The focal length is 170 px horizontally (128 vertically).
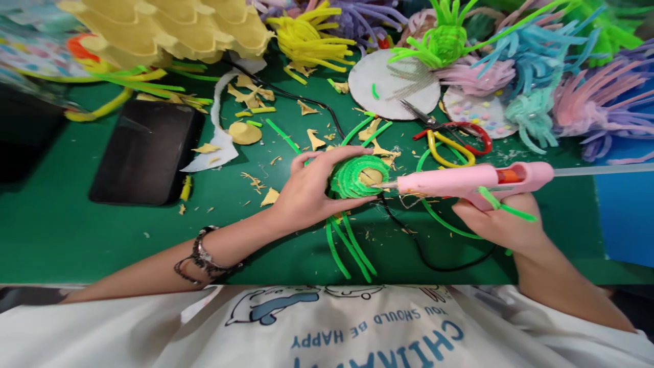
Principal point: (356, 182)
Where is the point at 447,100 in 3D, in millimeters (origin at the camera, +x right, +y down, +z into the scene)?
(143, -171, 261)

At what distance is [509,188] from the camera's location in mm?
125

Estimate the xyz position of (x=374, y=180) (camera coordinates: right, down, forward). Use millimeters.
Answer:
(18, -4, 157)

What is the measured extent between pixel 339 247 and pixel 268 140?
0.208 metres

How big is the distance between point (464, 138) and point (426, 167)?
92 mm

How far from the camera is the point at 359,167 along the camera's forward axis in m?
0.148

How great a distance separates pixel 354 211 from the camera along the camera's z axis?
21.9cm

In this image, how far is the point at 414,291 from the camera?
0.577 ft

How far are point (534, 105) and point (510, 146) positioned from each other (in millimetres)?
77

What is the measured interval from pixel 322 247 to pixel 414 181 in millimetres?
156

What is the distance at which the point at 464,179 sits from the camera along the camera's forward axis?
0.125 metres

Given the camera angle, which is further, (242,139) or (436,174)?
(242,139)

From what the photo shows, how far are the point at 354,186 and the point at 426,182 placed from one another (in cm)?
6.1

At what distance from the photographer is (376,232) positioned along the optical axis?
0.218m

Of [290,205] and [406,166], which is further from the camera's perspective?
[406,166]

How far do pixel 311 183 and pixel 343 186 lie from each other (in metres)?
0.029

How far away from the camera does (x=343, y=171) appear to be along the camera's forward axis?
0.494ft

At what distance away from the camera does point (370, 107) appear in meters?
0.243

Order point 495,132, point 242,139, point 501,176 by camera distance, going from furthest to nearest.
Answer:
1. point 495,132
2. point 242,139
3. point 501,176

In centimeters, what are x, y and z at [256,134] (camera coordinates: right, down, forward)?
(-13.1, -8.5, 22.0)

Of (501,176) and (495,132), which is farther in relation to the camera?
(495,132)

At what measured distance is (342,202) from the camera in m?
0.168

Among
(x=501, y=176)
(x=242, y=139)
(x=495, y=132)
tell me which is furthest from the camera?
(x=495, y=132)
